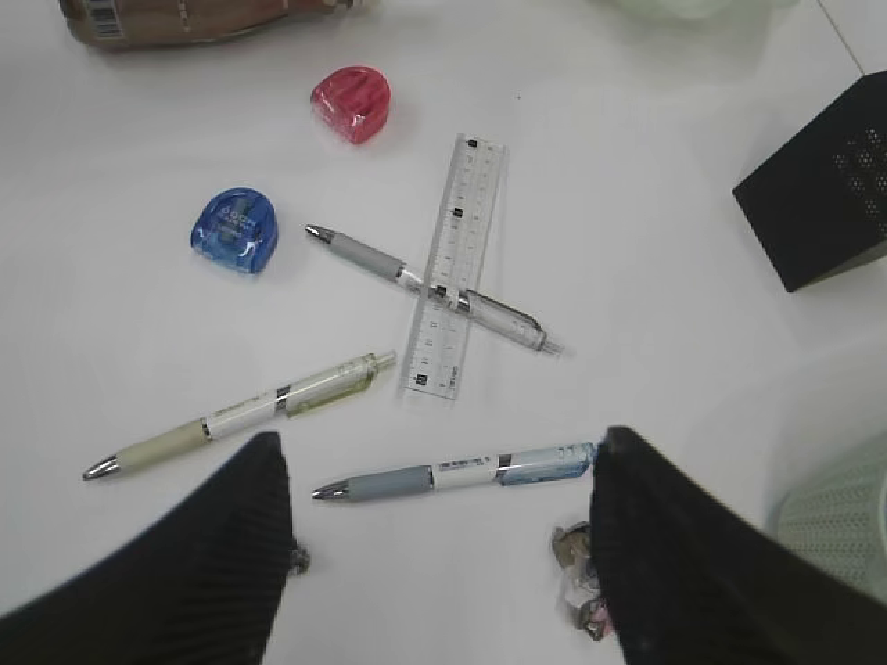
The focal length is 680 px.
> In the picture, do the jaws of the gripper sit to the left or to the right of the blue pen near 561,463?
left
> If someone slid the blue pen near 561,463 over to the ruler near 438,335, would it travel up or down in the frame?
up
